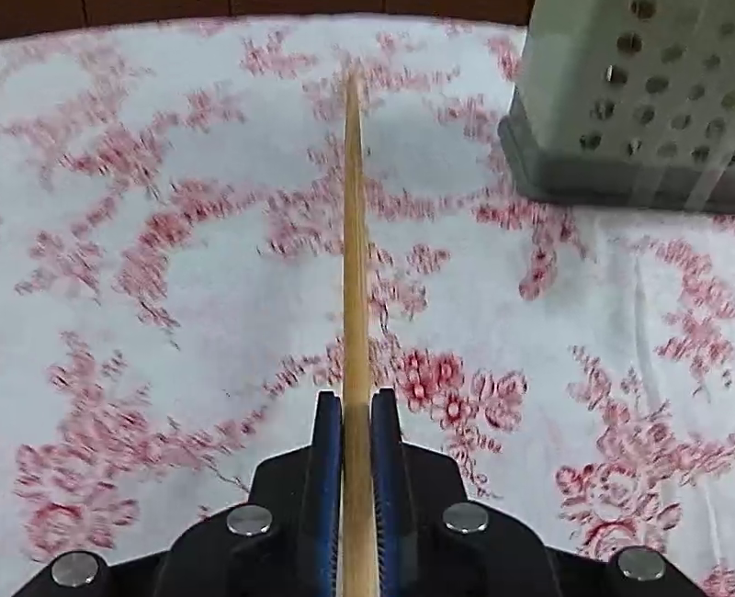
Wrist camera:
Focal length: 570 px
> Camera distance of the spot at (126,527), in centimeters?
Around 13.0 centimeters.
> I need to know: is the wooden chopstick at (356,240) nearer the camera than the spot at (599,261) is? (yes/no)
Yes.
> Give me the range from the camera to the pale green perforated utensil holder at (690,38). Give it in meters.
Around 0.156 meters.
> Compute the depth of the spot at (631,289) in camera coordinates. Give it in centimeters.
Around 19.2 centimeters.
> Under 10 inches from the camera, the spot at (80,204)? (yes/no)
Yes.
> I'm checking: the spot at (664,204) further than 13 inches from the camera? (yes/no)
No.
